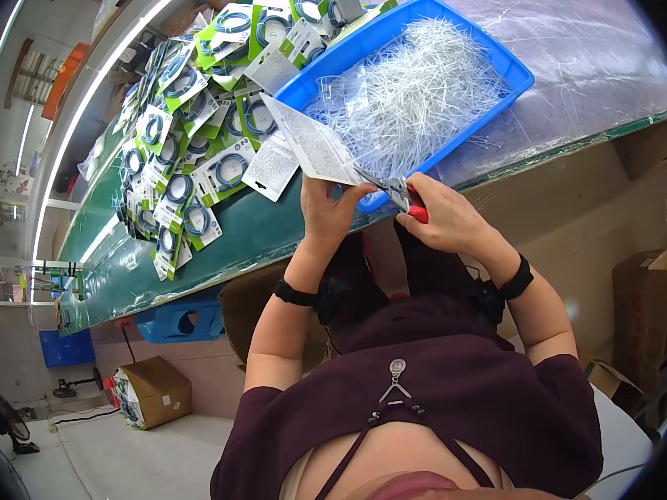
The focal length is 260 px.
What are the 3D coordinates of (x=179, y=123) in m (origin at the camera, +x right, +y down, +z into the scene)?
(-0.372, -0.310, 0.487)

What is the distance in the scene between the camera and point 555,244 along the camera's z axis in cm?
87.1

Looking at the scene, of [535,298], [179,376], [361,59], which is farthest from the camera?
[179,376]

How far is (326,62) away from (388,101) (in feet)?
0.484

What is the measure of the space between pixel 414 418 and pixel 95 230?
5.597ft

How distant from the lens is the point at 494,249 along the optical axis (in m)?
0.257

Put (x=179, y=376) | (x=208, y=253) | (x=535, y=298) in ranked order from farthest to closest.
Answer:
1. (x=179, y=376)
2. (x=208, y=253)
3. (x=535, y=298)

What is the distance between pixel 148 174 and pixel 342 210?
0.567 metres

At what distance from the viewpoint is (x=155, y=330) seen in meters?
0.965

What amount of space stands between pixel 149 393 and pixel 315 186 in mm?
1846

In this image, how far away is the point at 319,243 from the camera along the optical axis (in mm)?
314

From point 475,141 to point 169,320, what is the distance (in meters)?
1.338

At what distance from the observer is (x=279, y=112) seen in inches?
8.06

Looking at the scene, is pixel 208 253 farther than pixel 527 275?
Yes

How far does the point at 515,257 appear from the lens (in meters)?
0.253

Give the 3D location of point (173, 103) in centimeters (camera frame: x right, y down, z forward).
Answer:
(-33.8, -31.5, 40.1)

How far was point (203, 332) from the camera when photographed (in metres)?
1.249

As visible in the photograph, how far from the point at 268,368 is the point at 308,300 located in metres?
0.119

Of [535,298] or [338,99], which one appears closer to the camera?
[535,298]

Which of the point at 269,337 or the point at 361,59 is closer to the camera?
the point at 269,337

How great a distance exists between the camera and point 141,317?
3.123ft

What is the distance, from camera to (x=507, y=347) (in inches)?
14.15

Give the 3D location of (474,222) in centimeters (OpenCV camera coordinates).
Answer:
(16.4, -3.1, 26.5)
